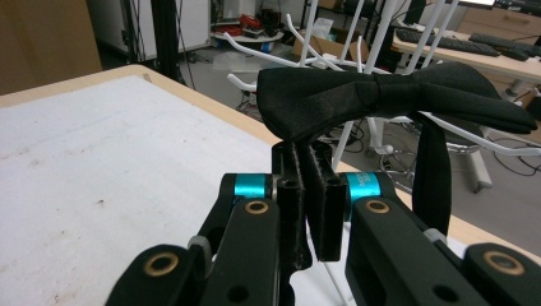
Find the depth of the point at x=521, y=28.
The camera sees the point at x=521, y=28 at a depth of 1.84 m.
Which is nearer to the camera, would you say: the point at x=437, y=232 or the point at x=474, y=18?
In the depth comparison of the point at x=437, y=232 and the point at x=474, y=18, the closer one is the point at x=437, y=232.
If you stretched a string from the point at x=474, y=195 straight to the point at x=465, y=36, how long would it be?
The straight-line distance between the point at x=474, y=195 and the point at x=465, y=36 is 0.87 m.
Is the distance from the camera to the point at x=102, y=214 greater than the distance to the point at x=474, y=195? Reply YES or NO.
NO.
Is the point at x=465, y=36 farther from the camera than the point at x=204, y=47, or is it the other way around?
Between the point at x=465, y=36 and the point at x=204, y=47, the one lying at greater depth is the point at x=204, y=47.
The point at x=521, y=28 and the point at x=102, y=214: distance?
Measured in 3D, the distance from the point at x=521, y=28 to the point at x=102, y=214 is 2.56 m.
